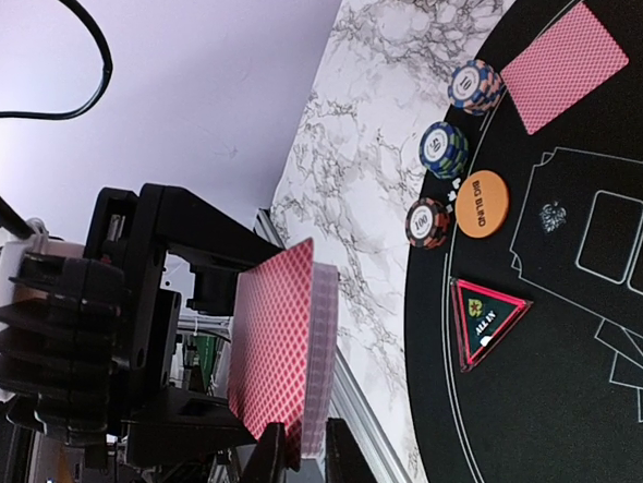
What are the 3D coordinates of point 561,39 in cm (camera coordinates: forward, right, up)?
(19.6, 16.6, 13.7)

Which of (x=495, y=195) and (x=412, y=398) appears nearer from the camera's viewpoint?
(x=495, y=195)

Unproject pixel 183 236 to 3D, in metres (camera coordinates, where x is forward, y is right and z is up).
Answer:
(0.132, -0.050, 0.002)

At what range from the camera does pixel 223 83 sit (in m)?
0.584

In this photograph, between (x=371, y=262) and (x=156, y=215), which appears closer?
(x=156, y=215)

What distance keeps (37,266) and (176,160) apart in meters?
0.635

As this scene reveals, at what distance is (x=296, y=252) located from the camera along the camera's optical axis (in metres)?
0.110

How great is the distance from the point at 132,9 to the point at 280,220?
43.5 cm

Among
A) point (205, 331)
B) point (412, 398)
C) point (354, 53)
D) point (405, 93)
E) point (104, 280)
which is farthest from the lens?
point (205, 331)

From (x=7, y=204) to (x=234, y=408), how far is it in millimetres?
116

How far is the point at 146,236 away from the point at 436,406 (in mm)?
240

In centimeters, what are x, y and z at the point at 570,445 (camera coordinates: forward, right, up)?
(16.0, 14.3, -11.4)

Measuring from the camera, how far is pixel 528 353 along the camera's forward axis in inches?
7.98

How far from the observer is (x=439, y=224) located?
27.8 cm

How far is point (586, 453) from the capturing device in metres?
0.150

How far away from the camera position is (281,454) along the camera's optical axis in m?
0.080

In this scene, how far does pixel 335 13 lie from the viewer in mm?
559

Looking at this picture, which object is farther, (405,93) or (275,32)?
(275,32)

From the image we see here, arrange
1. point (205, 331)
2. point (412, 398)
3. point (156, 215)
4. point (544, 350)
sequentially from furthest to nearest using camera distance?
point (205, 331) > point (412, 398) > point (544, 350) > point (156, 215)

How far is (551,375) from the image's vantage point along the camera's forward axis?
0.184 metres

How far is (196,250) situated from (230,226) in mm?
16

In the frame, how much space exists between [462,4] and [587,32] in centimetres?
14.6

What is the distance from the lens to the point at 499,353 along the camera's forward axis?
222 millimetres
